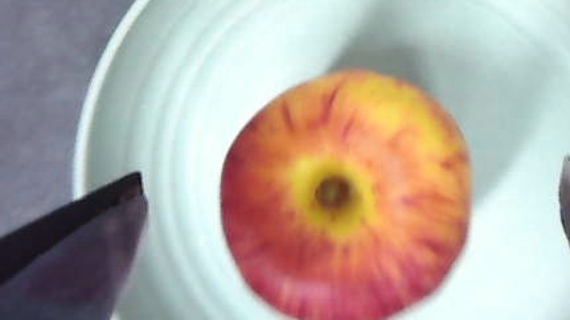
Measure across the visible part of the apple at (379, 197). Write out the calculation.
Physical span ~ 6.3 cm
Opposite edges: (221, 197), (468, 197)
Span in the image = 468 - 221 = 247 px
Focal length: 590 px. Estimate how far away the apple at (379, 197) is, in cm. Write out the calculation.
Depth = focal length * physical span / span in the image = 590 * 6.3 / 247 = 15.0 cm
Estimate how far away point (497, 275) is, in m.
0.209
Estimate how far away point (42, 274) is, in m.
0.092
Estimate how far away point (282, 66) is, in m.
0.208
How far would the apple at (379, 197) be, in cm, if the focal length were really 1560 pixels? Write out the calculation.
Depth = focal length * physical span / span in the image = 1560 * 6.3 / 247 = 39.8 cm
